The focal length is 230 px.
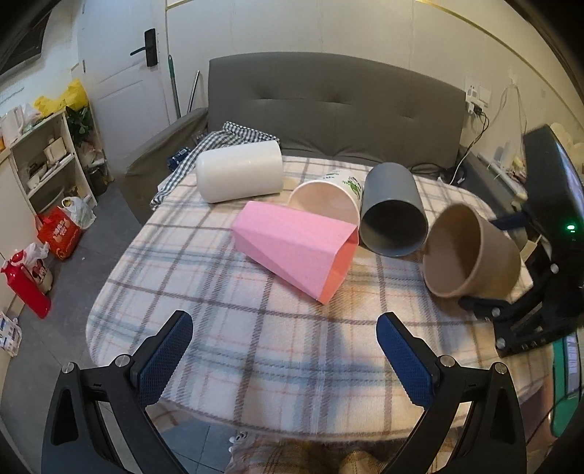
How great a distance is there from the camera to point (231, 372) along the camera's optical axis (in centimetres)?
14.0

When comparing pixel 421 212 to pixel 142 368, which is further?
pixel 421 212

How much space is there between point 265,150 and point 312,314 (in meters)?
0.185

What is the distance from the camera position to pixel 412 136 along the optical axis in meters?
0.730

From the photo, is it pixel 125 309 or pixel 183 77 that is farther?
pixel 183 77

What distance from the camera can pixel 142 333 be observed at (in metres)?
0.153

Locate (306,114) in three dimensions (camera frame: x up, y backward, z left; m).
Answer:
(0.550, -0.792, -0.091)

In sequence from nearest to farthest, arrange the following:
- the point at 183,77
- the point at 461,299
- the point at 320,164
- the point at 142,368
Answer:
the point at 142,368 → the point at 461,299 → the point at 320,164 → the point at 183,77

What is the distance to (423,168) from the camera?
2.580 ft

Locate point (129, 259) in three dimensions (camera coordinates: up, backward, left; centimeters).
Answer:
(-1.0, -21.0, 17.4)

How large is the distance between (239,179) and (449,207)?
22.0 cm

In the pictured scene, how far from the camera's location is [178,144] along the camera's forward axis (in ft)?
2.551

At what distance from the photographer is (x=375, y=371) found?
13.9 centimetres

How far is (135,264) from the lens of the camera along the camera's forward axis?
20.5 centimetres

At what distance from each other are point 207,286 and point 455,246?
23.5 cm

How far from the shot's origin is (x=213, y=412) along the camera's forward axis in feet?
0.387

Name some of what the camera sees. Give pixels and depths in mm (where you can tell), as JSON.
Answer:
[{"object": "plaid-covered table", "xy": [226, 328], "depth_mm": 164}, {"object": "white cup", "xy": [239, 171], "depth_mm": 239}, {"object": "pink hexagonal cup", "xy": [296, 252], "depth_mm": 155}, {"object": "printed paper cup", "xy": [329, 197], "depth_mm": 189}, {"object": "striped cloth", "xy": [234, 135], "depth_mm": 840}, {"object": "brown paper cup", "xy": [471, 255]}]

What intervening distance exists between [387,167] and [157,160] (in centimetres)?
78.6
